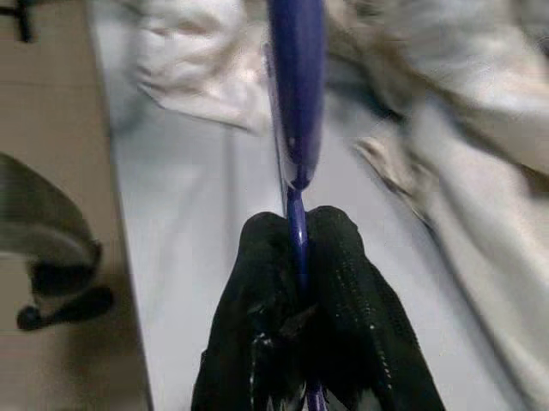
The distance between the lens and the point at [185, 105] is 9.0in.
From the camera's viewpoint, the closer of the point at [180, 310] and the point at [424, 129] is the point at [180, 310].
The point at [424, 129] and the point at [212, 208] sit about 6.0in from each other.
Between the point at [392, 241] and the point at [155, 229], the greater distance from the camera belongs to the point at [392, 241].
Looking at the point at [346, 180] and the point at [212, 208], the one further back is the point at [346, 180].
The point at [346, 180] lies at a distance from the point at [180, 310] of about 5.8in.
